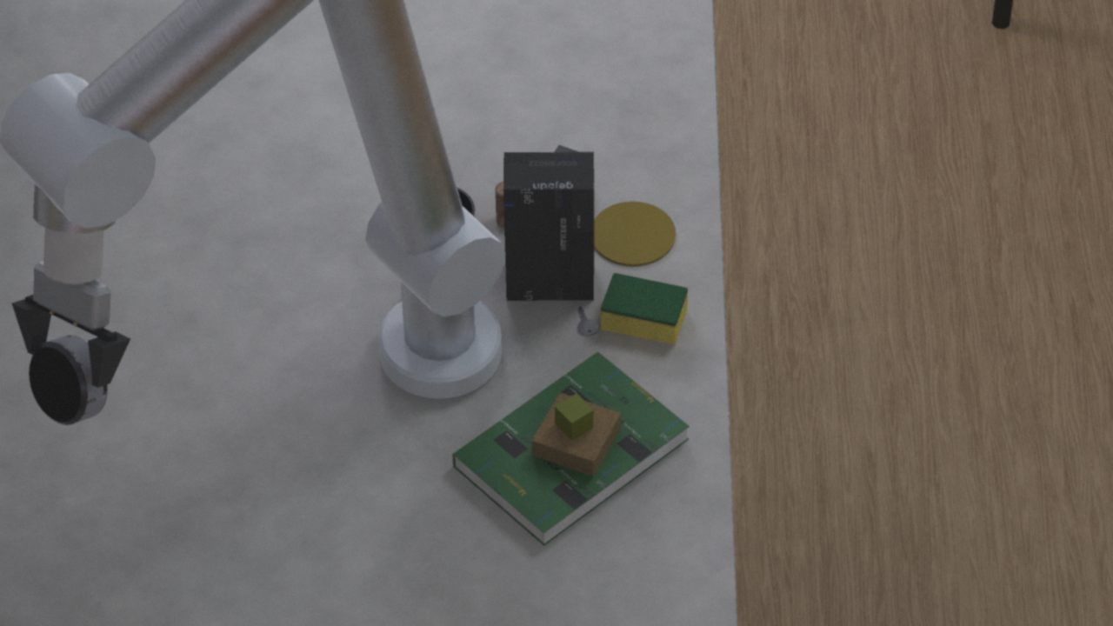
How far does the box seen at (549, 225) lie from the point of view of this shot in feet?
Answer: In camera coordinates, the box seen at (549, 225) has a depth of 11.3 ft.
Check: the book seen at (557, 487) nearer than 14 ft to camera?
Answer: Yes.
quick q: the sponge seen at (643, 308) under 7.2 ft from the cam?
Answer: No.
